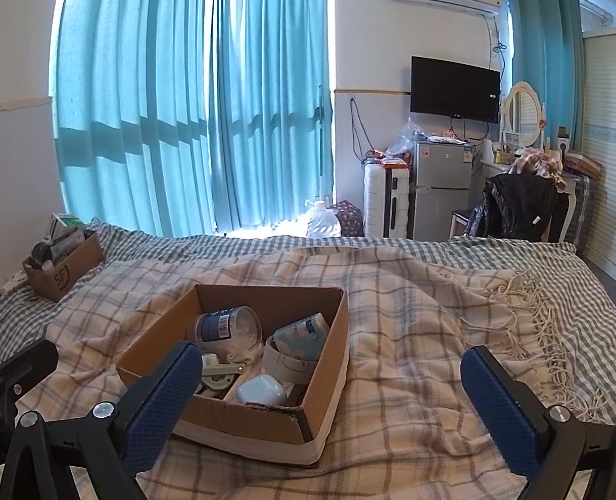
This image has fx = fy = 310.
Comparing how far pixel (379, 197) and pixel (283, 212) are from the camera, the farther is pixel (283, 212).
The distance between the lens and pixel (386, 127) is 2.14 m.
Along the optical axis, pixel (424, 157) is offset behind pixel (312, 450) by 1.61 m.
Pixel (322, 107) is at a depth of 2.23 m.
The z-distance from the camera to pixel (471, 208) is 1.98 m.
